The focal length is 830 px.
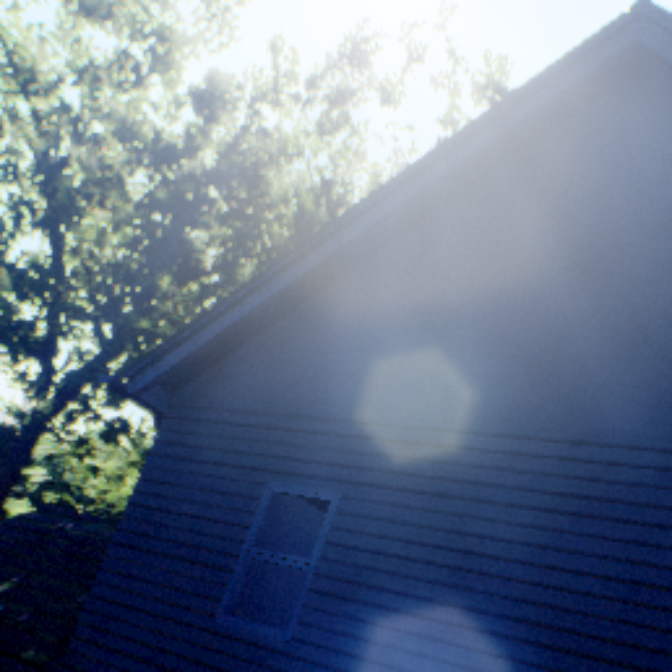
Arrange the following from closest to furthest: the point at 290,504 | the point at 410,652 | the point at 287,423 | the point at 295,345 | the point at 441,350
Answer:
the point at 410,652 < the point at 441,350 < the point at 287,423 < the point at 295,345 < the point at 290,504

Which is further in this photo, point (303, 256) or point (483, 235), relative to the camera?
point (303, 256)

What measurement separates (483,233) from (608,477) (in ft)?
11.0

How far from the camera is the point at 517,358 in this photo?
8.07 m

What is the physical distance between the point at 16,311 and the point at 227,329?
22.5 metres

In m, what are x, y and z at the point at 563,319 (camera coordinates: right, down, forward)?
(2.19, -0.14, 8.01)

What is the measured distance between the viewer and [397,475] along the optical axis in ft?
26.6

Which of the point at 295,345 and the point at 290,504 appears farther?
the point at 290,504

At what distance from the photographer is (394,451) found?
27.2ft

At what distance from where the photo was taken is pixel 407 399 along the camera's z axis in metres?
8.57

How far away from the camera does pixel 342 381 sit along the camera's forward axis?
923 cm

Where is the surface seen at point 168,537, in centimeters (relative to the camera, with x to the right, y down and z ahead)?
(-191, 232, 947)

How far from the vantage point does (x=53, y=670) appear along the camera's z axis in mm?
9372

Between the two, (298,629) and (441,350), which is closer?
(298,629)

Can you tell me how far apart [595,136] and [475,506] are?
4.16 m

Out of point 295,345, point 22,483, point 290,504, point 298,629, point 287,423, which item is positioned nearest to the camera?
point 298,629

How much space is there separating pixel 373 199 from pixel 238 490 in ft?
11.4

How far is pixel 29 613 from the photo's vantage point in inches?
419

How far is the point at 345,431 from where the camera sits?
28.9 feet

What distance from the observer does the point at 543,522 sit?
22.8ft

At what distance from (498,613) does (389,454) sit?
2.15 meters

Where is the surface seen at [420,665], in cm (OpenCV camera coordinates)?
(73, 286, 684)

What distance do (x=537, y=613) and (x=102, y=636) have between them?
521cm
